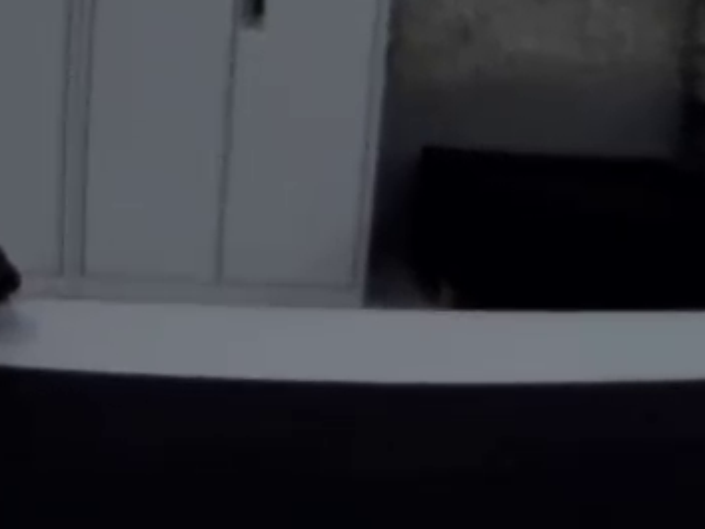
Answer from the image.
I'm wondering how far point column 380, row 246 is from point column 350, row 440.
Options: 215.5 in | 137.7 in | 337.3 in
137.7 in

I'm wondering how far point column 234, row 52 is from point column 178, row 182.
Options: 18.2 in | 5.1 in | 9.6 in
18.2 in

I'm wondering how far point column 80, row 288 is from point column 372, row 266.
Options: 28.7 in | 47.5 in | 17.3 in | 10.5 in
47.5 in

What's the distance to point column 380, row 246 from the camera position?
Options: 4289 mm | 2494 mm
4289 mm

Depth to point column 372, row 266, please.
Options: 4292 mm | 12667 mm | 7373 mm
4292 mm

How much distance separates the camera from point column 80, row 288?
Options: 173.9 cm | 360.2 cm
360.2 cm

